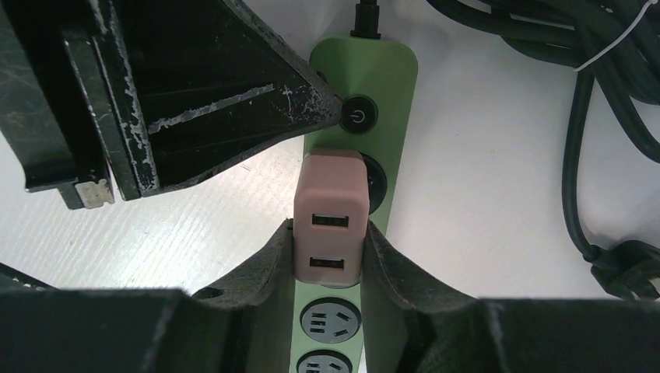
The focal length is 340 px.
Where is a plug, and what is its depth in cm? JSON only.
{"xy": [331, 201], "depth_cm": 11.3}
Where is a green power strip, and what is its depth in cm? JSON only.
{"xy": [367, 67], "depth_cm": 13.7}
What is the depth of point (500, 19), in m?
0.138
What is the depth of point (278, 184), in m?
0.192
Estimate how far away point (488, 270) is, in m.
0.219
